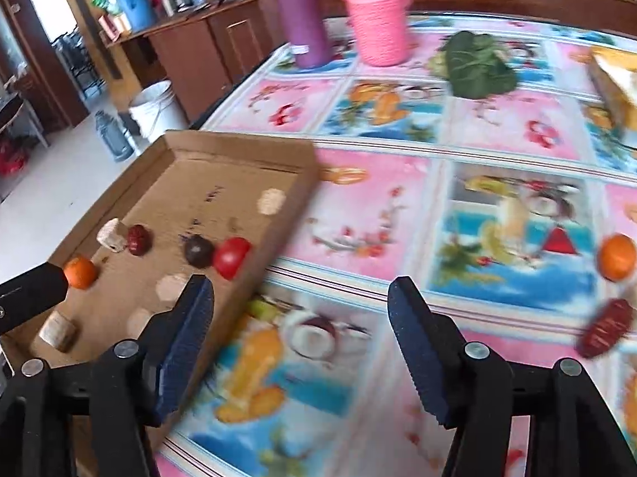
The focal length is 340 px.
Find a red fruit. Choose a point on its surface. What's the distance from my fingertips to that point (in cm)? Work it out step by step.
Where the fingertips would meet: pixel (302, 285), depth ≈ 12.9 cm
Red fruit: pixel (231, 250), depth ≈ 23.6 cm
Forward = object depth − fingertip depth = 23.6 − 12.9 = 10.7 cm
Right of the fingertips ≈ -4.9 cm
Down from the fingertips ≈ 0.5 cm
Distance = √(forward² + right² + down²) = √(10.7² + (-4.9)² + 0.5²) = 11.8 cm
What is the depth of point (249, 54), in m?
1.49
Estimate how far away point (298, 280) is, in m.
0.24
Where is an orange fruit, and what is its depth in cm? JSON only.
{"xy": [79, 270], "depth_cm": 26.4}
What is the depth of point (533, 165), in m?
0.25
